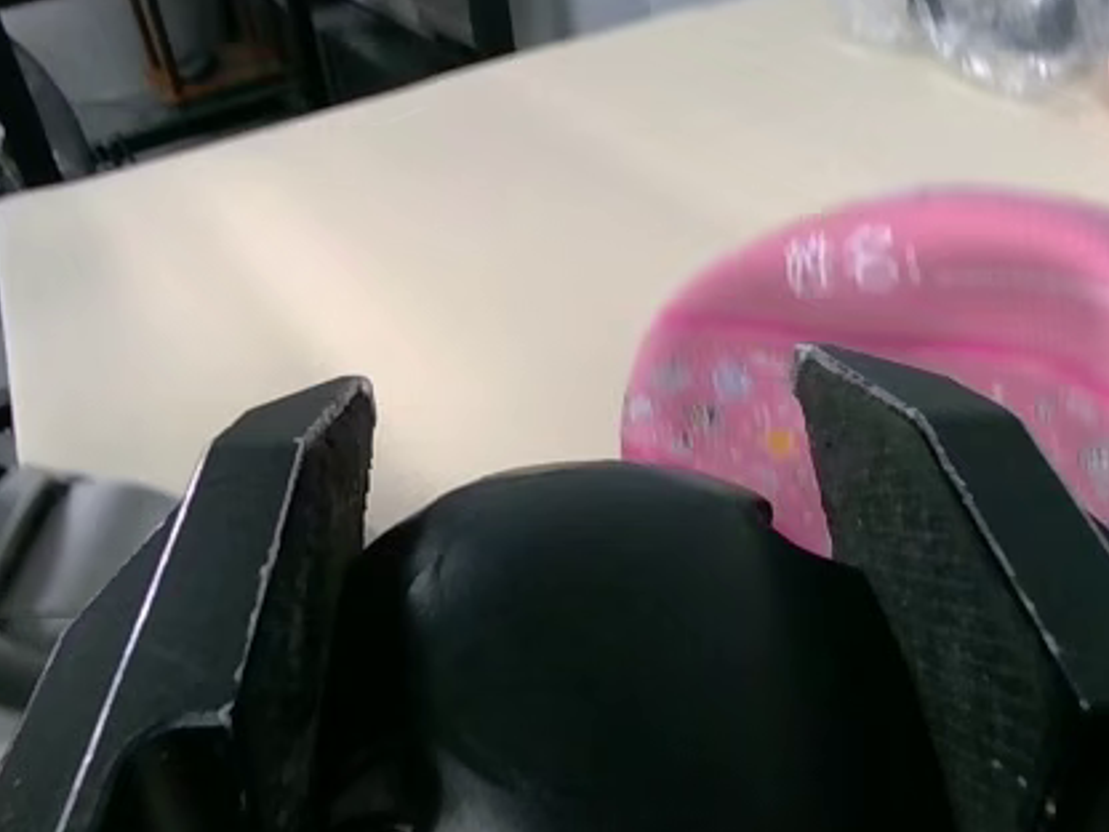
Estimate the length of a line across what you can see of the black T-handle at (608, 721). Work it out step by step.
True size ≈ 3.8 cm
Edges: (374, 721), (921, 721)
Size in pixels = 921 - 374 = 547 px
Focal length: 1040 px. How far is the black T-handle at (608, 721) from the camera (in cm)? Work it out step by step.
Depth = focal length · true size / size in pixels = 1040 · 3.8 / 547 = 7.2 cm
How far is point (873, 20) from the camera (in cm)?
72.0
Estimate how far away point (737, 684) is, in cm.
6.9
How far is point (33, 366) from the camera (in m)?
0.519
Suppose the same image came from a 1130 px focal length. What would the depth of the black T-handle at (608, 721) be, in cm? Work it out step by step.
Depth = focal length · true size / size in pixels = 1130 · 3.8 / 547 = 7.9 cm
